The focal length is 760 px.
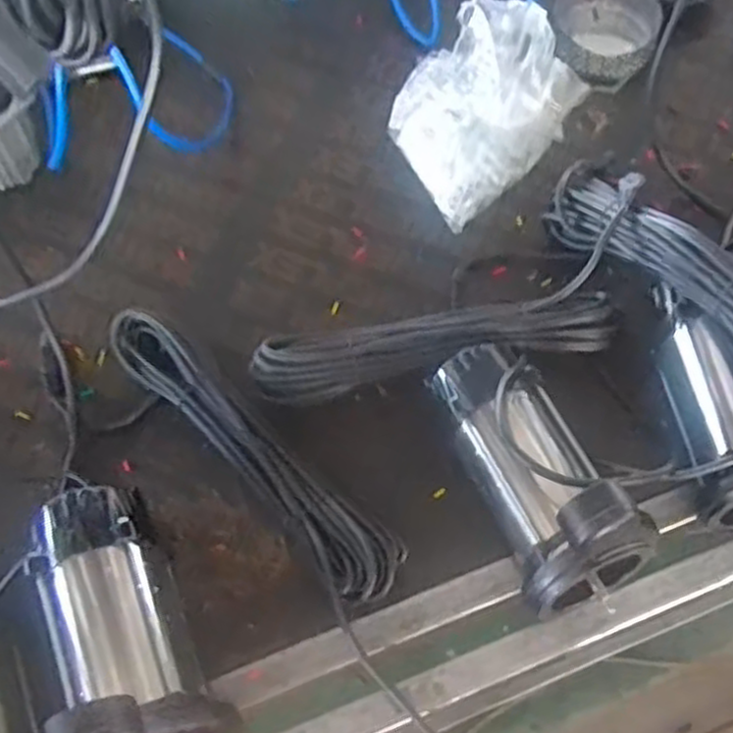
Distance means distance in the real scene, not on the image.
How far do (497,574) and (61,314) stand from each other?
512 mm

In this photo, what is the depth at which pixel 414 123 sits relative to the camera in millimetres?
882

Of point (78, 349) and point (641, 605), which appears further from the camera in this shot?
point (78, 349)

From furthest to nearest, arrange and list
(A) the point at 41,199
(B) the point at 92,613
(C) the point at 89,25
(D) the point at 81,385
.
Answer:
(A) the point at 41,199 → (D) the point at 81,385 → (B) the point at 92,613 → (C) the point at 89,25

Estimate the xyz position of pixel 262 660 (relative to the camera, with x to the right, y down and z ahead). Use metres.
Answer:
(-0.087, 0.254, 0.640)

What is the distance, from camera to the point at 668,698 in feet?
4.038

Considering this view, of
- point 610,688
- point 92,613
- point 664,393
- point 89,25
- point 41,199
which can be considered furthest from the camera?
point 610,688

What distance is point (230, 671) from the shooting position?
2.099 feet

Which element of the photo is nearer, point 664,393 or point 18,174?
point 664,393

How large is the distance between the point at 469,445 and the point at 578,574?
153 mm

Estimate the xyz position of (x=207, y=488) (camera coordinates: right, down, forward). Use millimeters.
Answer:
(-144, 122, 748)

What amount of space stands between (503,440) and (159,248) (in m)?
0.450

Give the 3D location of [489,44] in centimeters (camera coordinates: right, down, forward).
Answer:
(13.3, -30.9, 83.8)

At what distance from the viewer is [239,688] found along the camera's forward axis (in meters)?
0.629

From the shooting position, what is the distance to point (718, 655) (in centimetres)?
127.0

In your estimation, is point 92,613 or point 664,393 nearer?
point 92,613

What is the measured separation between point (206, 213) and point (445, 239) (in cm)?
26.2

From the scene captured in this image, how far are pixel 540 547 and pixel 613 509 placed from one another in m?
0.090

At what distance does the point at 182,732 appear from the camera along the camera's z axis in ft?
1.744

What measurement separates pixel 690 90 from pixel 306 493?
2.099ft

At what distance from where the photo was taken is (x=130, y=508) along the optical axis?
676mm

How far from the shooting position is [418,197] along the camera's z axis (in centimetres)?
88.2

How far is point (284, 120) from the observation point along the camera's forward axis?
976 mm
